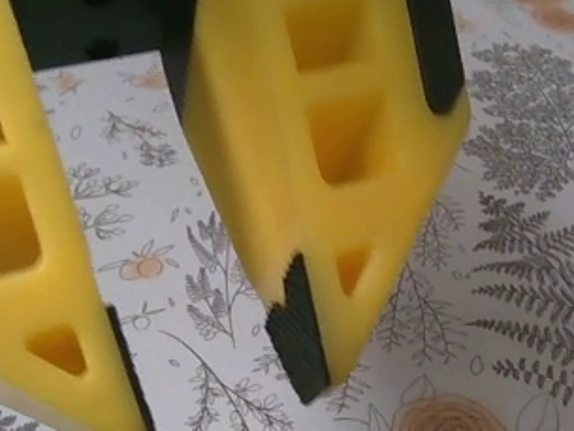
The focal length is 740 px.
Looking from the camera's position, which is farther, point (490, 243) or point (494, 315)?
point (490, 243)

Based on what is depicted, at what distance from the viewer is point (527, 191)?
1.146 feet

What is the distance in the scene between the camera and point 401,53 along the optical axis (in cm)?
9.1

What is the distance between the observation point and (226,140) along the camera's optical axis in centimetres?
10.3

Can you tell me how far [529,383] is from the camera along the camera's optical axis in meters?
0.265

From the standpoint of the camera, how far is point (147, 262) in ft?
1.001

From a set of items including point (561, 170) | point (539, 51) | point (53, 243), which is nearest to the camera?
point (53, 243)

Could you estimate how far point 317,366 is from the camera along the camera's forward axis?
88mm

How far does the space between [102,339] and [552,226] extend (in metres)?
0.290

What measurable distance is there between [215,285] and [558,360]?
0.137m

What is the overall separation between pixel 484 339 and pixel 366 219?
0.687ft

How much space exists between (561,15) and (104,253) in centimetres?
33.8

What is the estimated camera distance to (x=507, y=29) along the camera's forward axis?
467 millimetres

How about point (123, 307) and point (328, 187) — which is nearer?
point (328, 187)

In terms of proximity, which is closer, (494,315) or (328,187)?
(328,187)

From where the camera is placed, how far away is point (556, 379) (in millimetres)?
267

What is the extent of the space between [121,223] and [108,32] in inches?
7.72

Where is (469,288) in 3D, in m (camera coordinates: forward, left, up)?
(0.300, -0.075, -0.031)

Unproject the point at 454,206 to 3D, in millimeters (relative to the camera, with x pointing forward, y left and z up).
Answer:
(339, -77, 4)

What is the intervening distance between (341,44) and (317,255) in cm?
2.7

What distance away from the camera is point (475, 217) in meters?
0.334

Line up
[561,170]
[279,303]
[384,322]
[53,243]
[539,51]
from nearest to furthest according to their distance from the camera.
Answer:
[53,243], [279,303], [384,322], [561,170], [539,51]

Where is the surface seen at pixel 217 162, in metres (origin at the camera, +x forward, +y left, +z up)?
(0.114, 0.011, 0.008)
